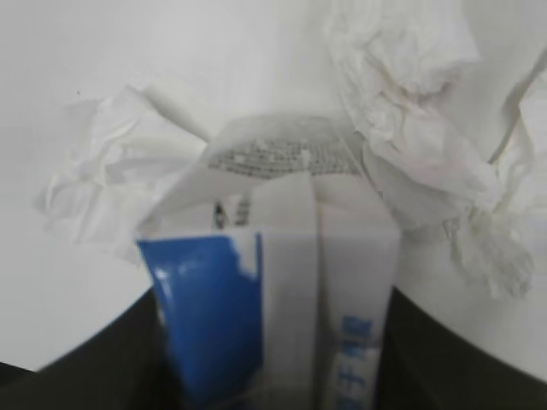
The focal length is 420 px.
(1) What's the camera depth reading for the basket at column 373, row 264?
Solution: Not in this picture
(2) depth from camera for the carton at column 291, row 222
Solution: 2.4 in
